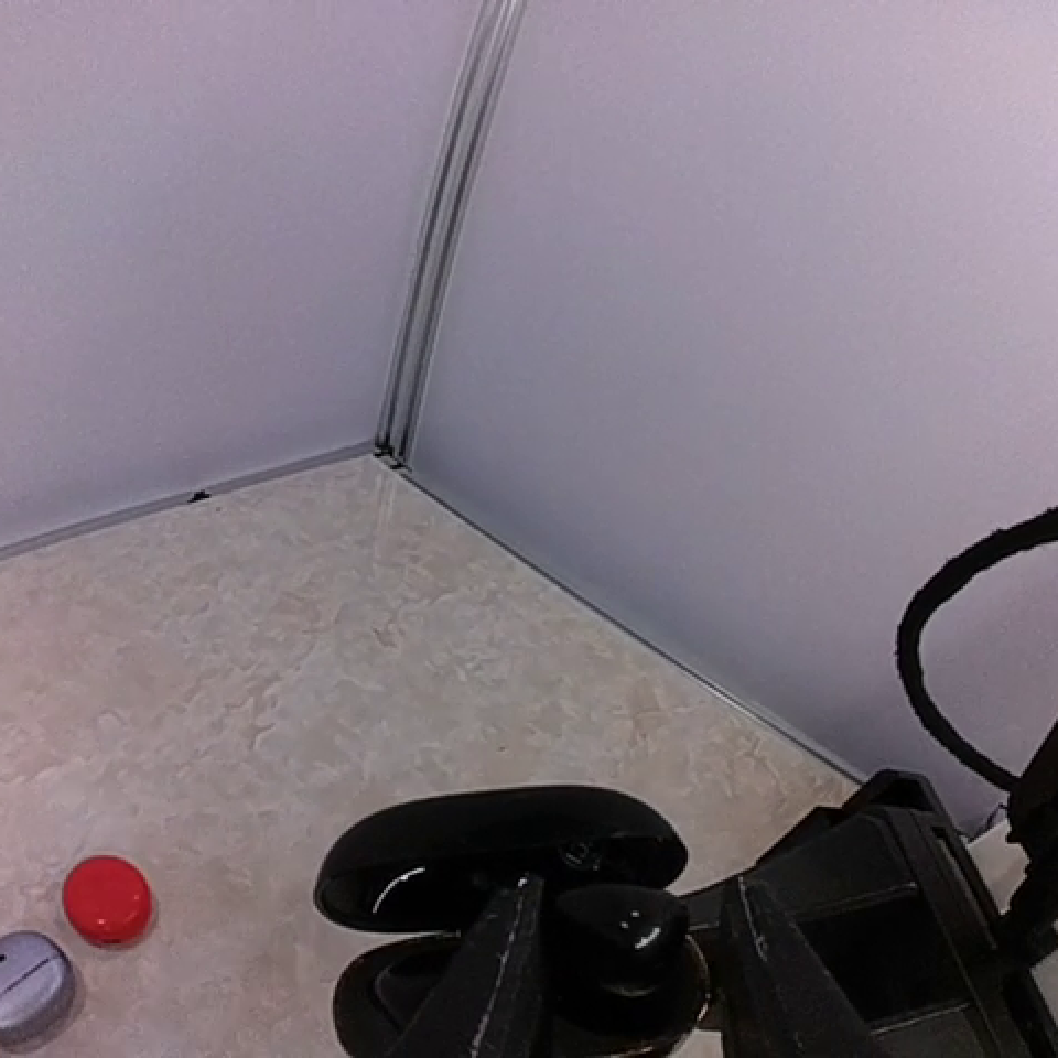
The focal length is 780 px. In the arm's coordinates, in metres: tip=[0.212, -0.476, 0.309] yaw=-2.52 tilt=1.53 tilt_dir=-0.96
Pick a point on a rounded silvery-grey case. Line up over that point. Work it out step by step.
Rounded silvery-grey case: pixel (18, 981)
Where the gripper would land: (631, 915)
Gap right in the picture ≈ -0.203 m
Gap up in the picture ≈ 0.053 m (measured parallel to the ground, though from here the point appears below the landing spot)
Picture right, in the arm's axes = (cos(yaw), sin(yaw)) = (cos(-2.52), sin(-2.52)) = (-0.813, -0.582)
Picture up, in the arm's axes = (-sin(yaw), cos(yaw)) = (0.582, -0.813)
Move = gap right × picture right + gap up × picture up = -0.203 × (-0.813, -0.582) + 0.053 × (0.582, -0.813) = (0.196, 0.075) m
Goal = tip + move = (0.212, -0.476) + (0.196, 0.075) = (0.408, -0.401) m
Distance to move = √(0.196² + 0.075²) = 0.210 m
Lined up before the move (within 0.02 m)? 0.210 ≥ 0.02, so no
